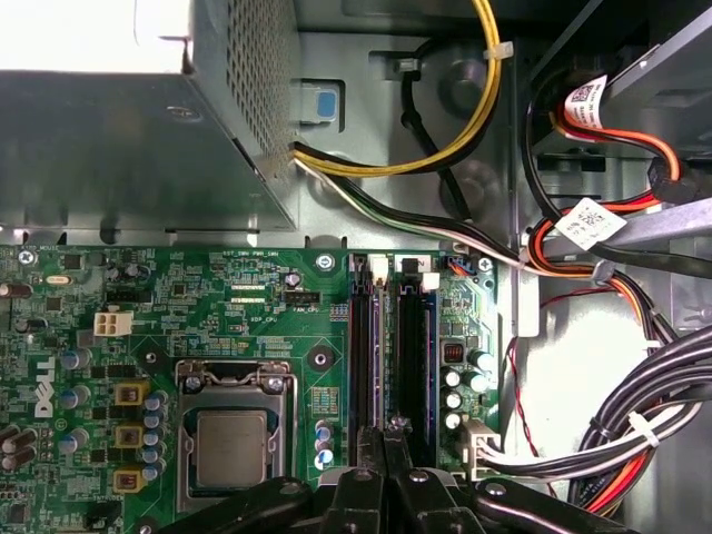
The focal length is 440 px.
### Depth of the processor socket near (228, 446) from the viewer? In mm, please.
189 mm

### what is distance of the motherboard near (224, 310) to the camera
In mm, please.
198 mm

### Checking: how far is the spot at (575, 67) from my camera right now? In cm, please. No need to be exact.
14 cm

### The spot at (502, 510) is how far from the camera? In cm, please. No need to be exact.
9 cm

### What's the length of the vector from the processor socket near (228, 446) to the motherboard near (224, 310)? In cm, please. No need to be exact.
6 cm

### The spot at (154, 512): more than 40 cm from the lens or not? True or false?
false

